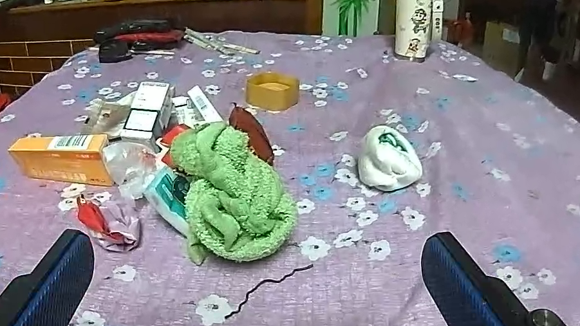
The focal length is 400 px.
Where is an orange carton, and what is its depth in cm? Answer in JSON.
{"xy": [62, 157], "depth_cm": 34.1}
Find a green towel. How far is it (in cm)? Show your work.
Pixel: (236, 189)
Edge pixels: (185, 209), (275, 170)
Apparent span = sqrt((275 - 185)^2 + (209 - 170)^2) = 98 px
True span ≈ 6.9 cm
Distance from the camera = focal length * true span / apparent span = 400 * 6.9 / 98 = 28.2 cm
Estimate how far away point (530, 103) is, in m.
0.549
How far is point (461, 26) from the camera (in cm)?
389.6
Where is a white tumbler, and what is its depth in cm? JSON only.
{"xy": [414, 15], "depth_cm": 74.6}
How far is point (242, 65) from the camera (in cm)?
72.6
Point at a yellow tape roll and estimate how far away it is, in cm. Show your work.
Pixel: (272, 90)
Edge pixels: (245, 89), (298, 93)
Apparent span = sqrt((298 - 245)^2 + (93 - 89)^2) = 53 px
True span ≈ 7.4 cm
Distance from the camera = focal length * true span / apparent span = 400 * 7.4 / 53 = 55.8 cm
